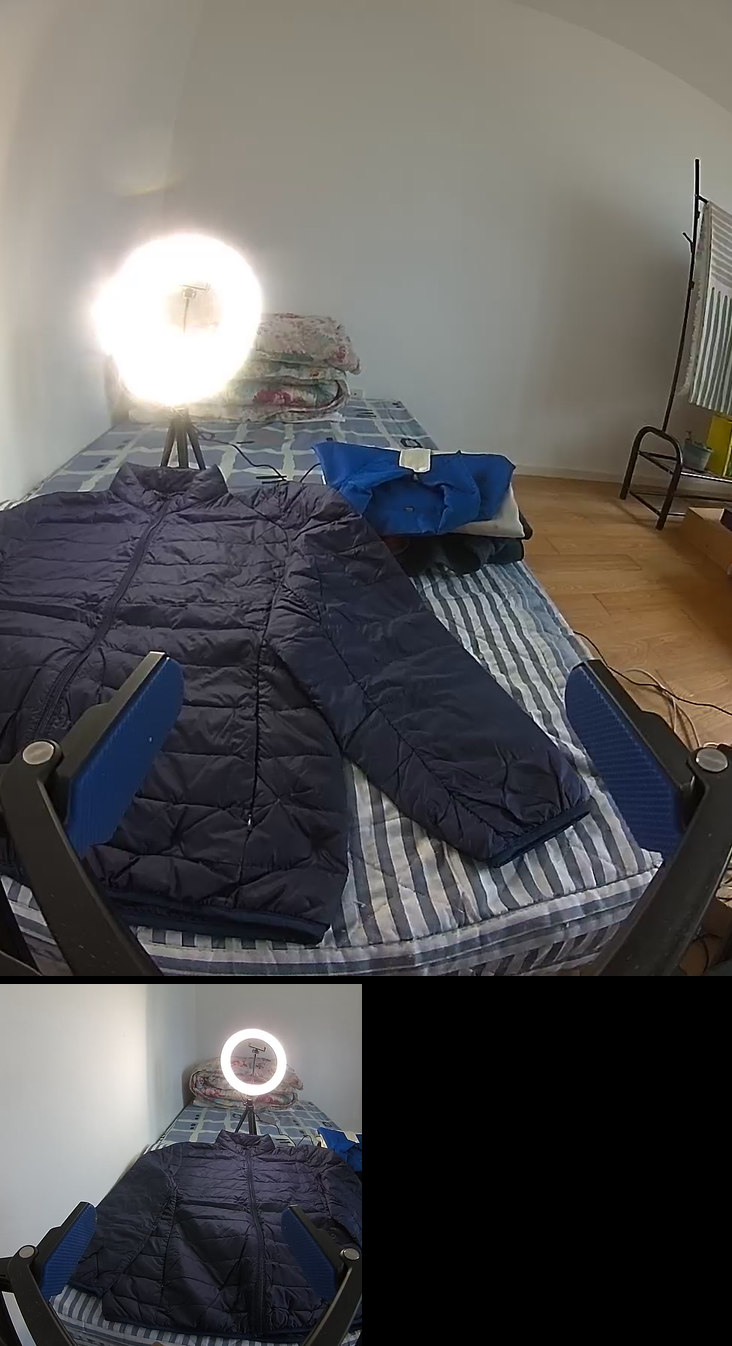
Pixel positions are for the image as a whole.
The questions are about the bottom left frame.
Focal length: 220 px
Which one is closer up, the spot at pixel <253, 1130> or the dark navy quilted jacket at <231, 1221>? Reply in plain English.

It's the dark navy quilted jacket at <231, 1221>.

distance camera the spot at pixel <195, 1034>
Give it in centimetres. A rough figure will do. Reply in plain English.

165 centimetres, roughly.

Distance from the spot at pixel <149, 1203> to the dark navy quilted jacket at <231, 1221> (centimetres)? A rough figure will do. Reply in plain English.

Looks like 22 centimetres.

Please tell me whether the spot at pixel <331, 1035> or the spot at pixel <149, 1203> is farther from the camera. Reply in plain English.

the spot at pixel <331, 1035>

From where this photo was taken, how far away is the spot at pixel <355, 1113> (centimetres)? A rough figure will do. Reply in plain English.

It's about 164 centimetres away.

What is the distance between the camera and the spot at pixel <335, 1195> (centimetres)? A rough figure will do. Reply in plain English.

Approximately 52 centimetres.

Is it more than 40 centimetres from the camera to the spot at pixel <134, 992>?

yes

Distance, the spot at pixel <134, 992> to the spot at pixel <253, 1130> (centimetres)? A rough figure will do. Reply in plain English.

Roughly 72 centimetres.

